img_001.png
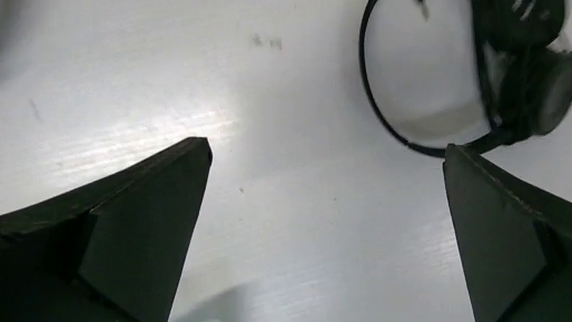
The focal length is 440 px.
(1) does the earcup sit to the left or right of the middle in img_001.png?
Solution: Right.
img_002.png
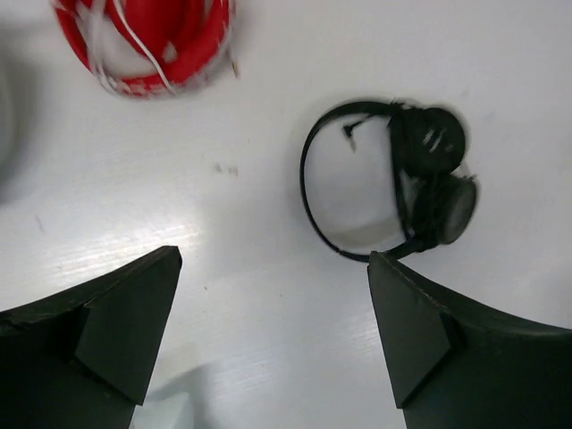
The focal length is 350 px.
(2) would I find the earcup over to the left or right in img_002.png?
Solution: Right.
